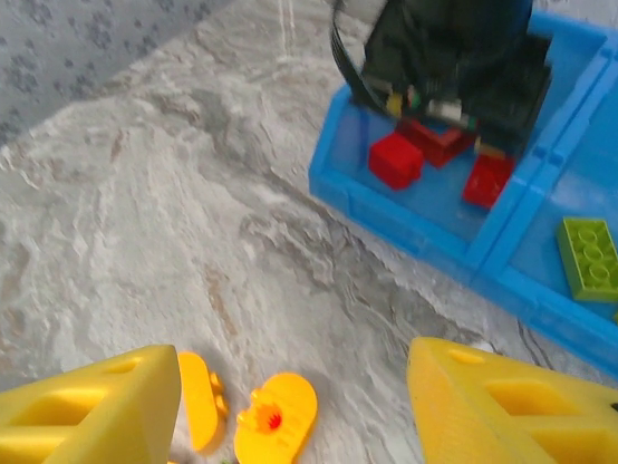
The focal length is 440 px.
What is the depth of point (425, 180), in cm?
41.5
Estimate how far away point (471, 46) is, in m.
0.199
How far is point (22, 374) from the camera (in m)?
0.333
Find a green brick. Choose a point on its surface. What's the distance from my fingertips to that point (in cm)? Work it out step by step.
Where the fingertips would meet: at (293, 361), depth ≈ 9.3 cm
Green brick: at (588, 251), depth ≈ 33.6 cm
Ahead = object depth − fingertip depth = 33.6 − 9.3 = 24.3 cm
Right of the fingertips ≈ 23.3 cm
Down from the fingertips ≈ 0.7 cm
Distance = √(ahead² + right² + down²) = √(24.3² + 23.3² + 0.7²) = 33.7 cm
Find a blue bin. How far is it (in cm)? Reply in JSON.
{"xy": [580, 168], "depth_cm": 40.8}
